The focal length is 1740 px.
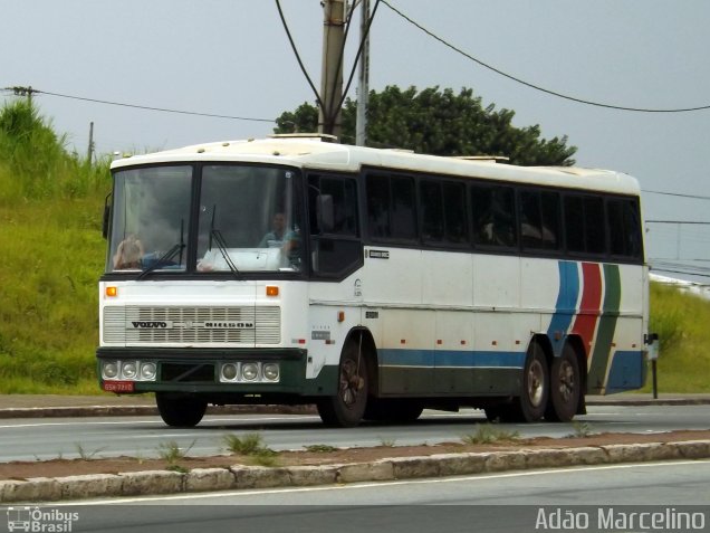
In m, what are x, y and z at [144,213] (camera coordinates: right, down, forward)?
(-2.52, -0.63, 20.83)

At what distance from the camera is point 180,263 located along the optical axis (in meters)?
20.4

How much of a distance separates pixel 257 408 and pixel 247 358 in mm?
8320

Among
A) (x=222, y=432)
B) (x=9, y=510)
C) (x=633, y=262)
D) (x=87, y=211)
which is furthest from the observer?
(x=87, y=211)

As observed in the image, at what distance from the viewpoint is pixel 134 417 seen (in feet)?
83.9

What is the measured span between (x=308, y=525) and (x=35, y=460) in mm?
4179

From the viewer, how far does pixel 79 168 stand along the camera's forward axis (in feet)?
148

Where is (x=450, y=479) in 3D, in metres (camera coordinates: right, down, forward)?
(0.76, 1.69, 13.82)

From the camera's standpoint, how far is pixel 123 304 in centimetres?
2059

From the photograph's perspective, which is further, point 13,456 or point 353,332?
point 353,332

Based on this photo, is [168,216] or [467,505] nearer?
[467,505]

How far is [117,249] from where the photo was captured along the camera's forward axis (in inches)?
826

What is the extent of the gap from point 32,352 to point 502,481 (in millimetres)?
19703

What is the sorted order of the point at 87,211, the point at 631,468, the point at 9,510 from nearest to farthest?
the point at 9,510 < the point at 631,468 < the point at 87,211

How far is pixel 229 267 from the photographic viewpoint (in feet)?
66.0

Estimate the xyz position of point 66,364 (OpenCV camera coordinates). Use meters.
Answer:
(-5.31, 1.81, 31.97)

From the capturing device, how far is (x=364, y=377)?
21.2 metres

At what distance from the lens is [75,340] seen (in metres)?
33.6

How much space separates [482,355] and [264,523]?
12.9 m

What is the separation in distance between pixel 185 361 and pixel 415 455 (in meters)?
6.20

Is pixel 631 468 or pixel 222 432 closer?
pixel 631 468

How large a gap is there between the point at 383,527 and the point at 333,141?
41.0 feet

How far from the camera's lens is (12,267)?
3659 centimetres
